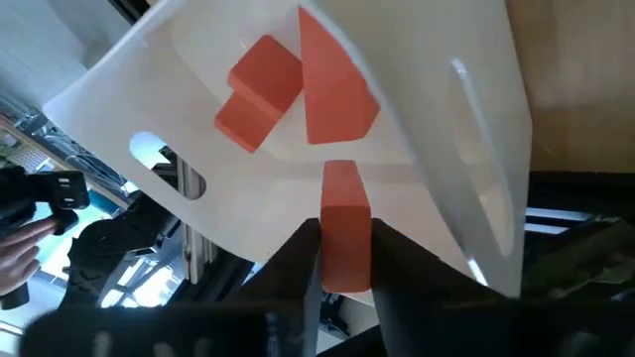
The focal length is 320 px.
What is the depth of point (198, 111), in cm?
20.0
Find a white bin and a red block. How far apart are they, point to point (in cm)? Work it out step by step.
White bin: pixel (131, 105), depth ≈ 17.9 cm
Red block: pixel (344, 212), depth ≈ 9.2 cm
Gap in the image plane ≈ 12.4 cm
Depth gap = 17.9 − 9.2 = 8.7 cm
Total distance = √(gap in the image plane² + depth gap²) = √(12.4² + 8.7²) = 15.1 cm
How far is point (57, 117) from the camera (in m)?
0.160
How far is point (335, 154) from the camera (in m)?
0.187
